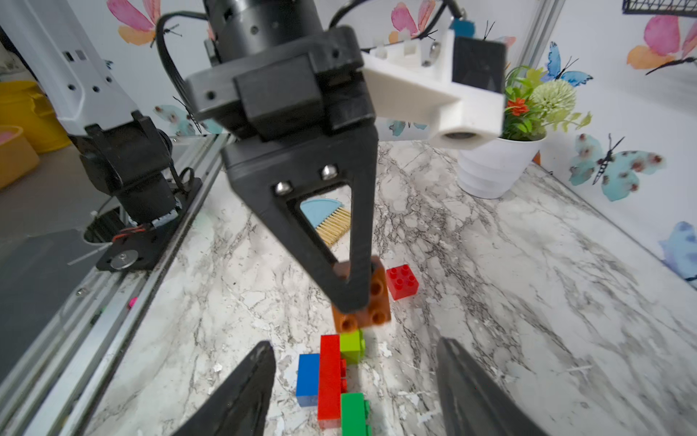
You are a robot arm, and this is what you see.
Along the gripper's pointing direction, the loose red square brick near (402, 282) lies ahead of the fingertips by 6.7 in.
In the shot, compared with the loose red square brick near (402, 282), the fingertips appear lower.
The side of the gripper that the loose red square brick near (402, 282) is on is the right.
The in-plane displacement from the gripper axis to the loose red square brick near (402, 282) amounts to 2.4 in to the right and 4.4 in down.
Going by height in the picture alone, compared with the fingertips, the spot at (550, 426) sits lower.
